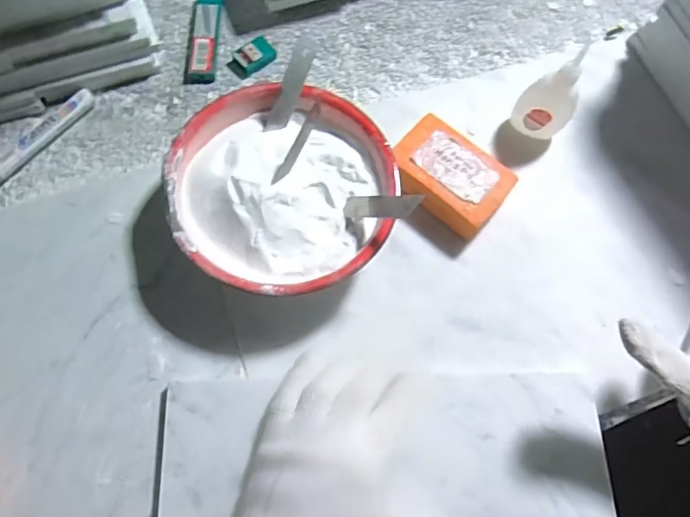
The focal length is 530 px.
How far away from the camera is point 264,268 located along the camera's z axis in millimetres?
378

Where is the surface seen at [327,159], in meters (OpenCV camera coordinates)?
(-0.014, -0.076, 0.408)

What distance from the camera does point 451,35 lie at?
0.51 metres

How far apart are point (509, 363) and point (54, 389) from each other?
0.33m

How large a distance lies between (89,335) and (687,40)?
0.54m

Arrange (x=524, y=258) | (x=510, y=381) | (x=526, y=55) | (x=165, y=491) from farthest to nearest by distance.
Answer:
(x=526, y=55) > (x=524, y=258) > (x=510, y=381) > (x=165, y=491)

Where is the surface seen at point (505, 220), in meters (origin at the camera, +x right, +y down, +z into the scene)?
(0.134, -0.032, 0.444)

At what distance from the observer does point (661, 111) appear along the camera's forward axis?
0.48 metres

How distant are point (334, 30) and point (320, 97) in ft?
0.44

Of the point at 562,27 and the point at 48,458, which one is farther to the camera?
the point at 562,27

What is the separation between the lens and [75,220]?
41.6 centimetres

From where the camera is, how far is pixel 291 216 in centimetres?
38.3

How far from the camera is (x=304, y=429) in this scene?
1.098 ft

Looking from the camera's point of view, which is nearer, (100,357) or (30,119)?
(100,357)

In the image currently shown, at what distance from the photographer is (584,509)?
35.8 centimetres

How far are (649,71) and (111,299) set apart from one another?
1.688ft

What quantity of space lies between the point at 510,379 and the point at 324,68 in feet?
1.04

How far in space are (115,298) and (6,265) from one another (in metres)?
0.09

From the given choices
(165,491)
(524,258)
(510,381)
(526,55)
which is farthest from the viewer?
(526,55)

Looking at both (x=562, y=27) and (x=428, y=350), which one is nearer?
(x=428, y=350)

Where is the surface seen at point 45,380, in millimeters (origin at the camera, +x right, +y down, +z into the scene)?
(-210, 86, 370)

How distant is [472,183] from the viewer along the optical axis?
0.42 metres

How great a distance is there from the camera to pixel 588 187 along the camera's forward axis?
461 millimetres
